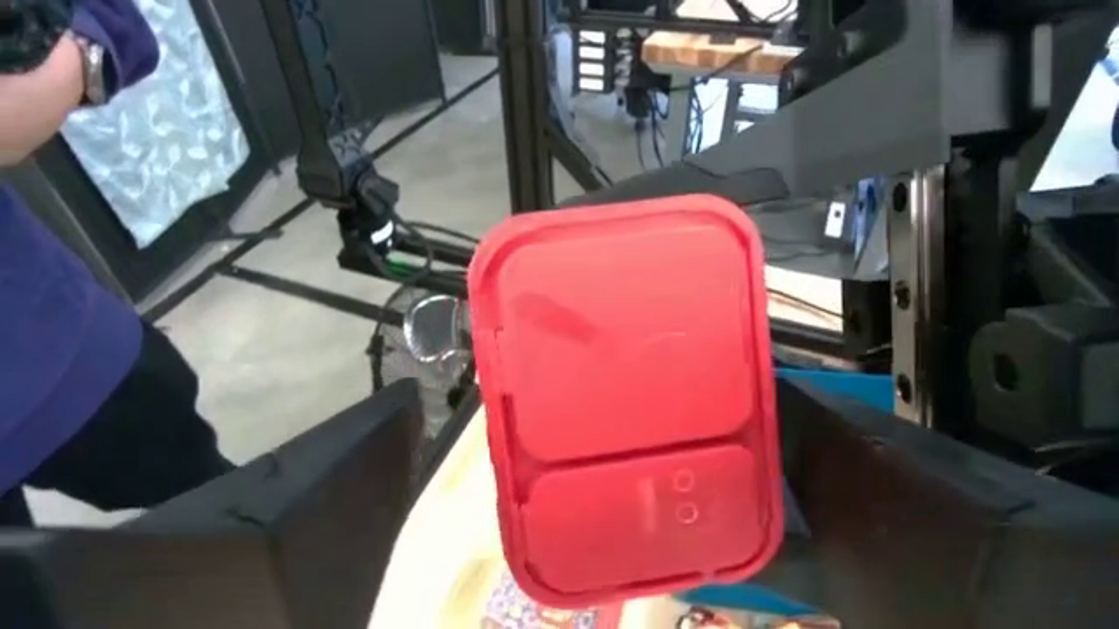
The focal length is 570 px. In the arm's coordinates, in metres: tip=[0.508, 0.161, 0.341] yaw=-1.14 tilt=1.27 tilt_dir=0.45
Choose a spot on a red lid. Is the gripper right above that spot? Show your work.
Red lid: at (619, 322)
Where the gripper would land: (610, 408)
Gap right in the picture ≈ 0.001 m
Gap up in the picture ≈ -0.008 m, ignoring height (the point only appears above the landing spot because of the viewpoint)
Picture right, in the arm's axes = (cos(yaw), sin(yaw)) = (cos(-1.14), sin(-1.14)) = (0.418, -0.909)
Picture up, in the arm's axes = (-sin(yaw), cos(yaw)) = (0.909, 0.418)
Move = gap right × picture right + gap up × picture up = 0.001 × (0.418, -0.909) + (-0.008) × (0.909, 0.418) = (-0.007, -0.004) m
Goal = tip + move = (0.508, 0.161) + (-0.007, -0.004) = (0.501, 0.157) m
Distance to move = √((-0.007)² + (-0.004)²) = 0.008 m
Lined up (within 0.02 m)? 0.008 < 0.02, so yes
